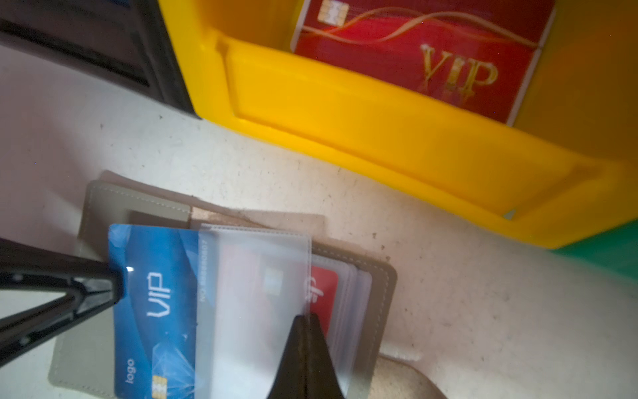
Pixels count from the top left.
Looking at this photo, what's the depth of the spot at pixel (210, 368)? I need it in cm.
10.4cm
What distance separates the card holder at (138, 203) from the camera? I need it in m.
0.118m
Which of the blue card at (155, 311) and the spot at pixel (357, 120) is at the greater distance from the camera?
the blue card at (155, 311)
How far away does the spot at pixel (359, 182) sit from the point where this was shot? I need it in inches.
4.1in
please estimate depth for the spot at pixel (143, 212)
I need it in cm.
11.8cm
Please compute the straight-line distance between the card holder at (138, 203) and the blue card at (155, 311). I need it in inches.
2.0in
